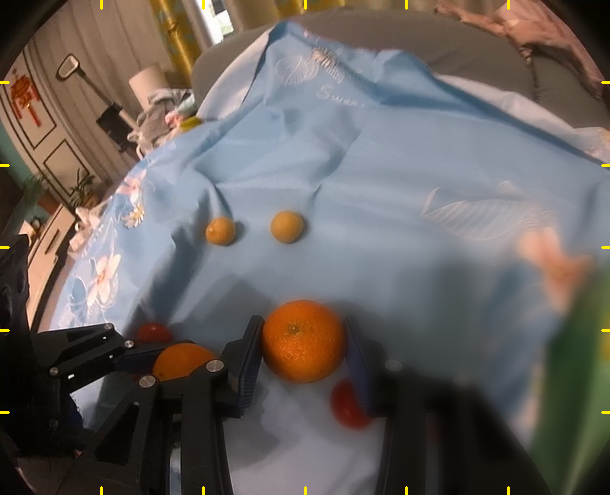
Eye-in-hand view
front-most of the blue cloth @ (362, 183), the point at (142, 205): The blue cloth @ (362, 183)
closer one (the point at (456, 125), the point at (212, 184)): The point at (212, 184)
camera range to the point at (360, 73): 10.8 in
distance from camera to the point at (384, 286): 6.0 in
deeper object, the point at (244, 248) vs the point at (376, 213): The point at (244, 248)
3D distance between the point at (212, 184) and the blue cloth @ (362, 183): 5.6 in
